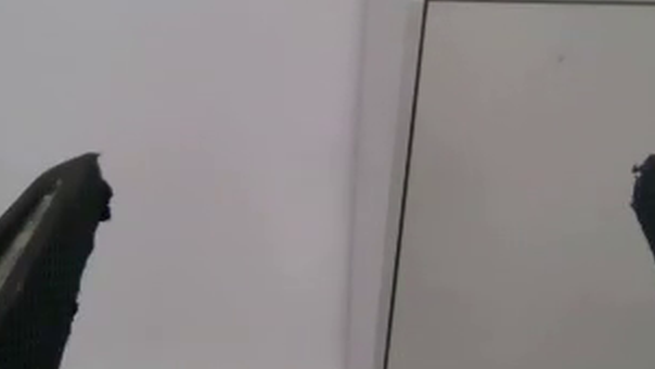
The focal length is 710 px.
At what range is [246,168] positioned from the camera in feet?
2.08

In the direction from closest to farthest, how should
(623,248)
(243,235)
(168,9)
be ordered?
(623,248) < (168,9) < (243,235)

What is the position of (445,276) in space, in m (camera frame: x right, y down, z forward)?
(0.069, 0.055, 0.417)

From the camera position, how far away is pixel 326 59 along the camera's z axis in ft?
1.90

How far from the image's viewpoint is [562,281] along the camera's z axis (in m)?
0.43

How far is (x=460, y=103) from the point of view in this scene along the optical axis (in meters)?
0.35

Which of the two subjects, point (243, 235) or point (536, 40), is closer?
point (536, 40)

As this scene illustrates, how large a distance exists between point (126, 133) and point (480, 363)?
0.35 m

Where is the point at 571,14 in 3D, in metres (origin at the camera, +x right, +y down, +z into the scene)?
(0.112, -0.078, 0.328)

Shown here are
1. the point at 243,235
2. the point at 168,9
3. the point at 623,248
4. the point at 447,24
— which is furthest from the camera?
the point at 243,235

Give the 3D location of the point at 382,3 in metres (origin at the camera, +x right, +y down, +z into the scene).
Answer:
(0.032, -0.107, 0.420)

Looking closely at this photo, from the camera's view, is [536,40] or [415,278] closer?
[536,40]

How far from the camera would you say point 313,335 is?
0.76 meters

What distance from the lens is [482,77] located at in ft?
1.12

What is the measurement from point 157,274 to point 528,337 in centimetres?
38.6

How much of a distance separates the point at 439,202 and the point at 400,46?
3.62 inches

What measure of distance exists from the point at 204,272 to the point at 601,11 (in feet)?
1.56

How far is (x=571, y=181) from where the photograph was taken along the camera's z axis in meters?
0.38

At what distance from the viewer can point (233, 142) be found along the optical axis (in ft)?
2.03

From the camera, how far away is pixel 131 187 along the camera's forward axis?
639mm

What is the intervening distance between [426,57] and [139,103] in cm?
33.1

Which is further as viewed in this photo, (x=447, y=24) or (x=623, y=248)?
(x=623, y=248)

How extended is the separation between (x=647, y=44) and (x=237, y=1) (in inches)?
12.48
